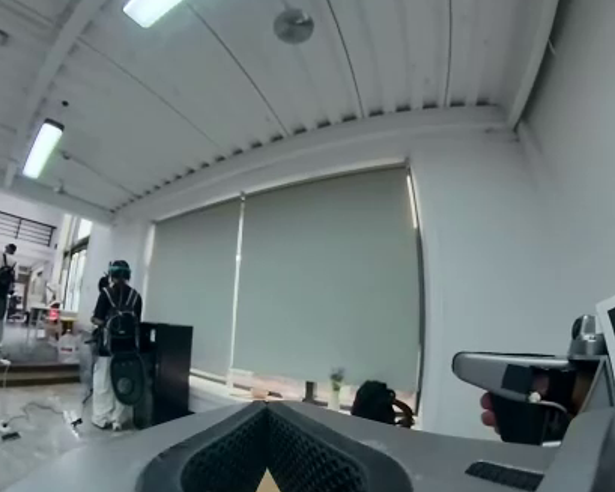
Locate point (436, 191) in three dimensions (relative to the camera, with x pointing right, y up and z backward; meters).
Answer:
(0.993, 0.435, -1.728)

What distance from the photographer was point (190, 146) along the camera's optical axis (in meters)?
2.184

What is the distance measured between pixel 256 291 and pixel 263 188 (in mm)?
1107

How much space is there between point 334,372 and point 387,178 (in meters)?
1.712

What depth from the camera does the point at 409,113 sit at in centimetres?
190.5

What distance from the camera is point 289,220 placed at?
89.69 inches

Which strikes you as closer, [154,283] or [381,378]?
[381,378]

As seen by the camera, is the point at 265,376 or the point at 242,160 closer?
the point at 265,376

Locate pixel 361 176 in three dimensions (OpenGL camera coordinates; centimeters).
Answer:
(50.8, 64.8, -217.9)

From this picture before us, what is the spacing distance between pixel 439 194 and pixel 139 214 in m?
3.807

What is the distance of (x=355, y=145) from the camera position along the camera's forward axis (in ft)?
6.832

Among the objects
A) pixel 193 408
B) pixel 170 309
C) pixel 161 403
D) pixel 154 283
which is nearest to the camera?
pixel 161 403

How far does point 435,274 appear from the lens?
1551mm

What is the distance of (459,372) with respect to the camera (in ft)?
0.590

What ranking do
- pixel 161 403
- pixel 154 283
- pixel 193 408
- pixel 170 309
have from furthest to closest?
1. pixel 154 283
2. pixel 170 309
3. pixel 193 408
4. pixel 161 403

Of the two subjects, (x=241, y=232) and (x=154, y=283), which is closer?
(x=241, y=232)

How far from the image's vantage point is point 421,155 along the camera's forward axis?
1.848 metres

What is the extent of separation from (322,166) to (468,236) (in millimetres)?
1350

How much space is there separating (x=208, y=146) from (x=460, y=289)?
8.455 feet

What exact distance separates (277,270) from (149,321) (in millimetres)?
2090

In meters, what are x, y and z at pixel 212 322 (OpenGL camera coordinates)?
(-1.012, -0.815, -2.214)

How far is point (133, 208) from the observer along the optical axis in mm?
2996

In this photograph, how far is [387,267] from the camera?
1860 millimetres
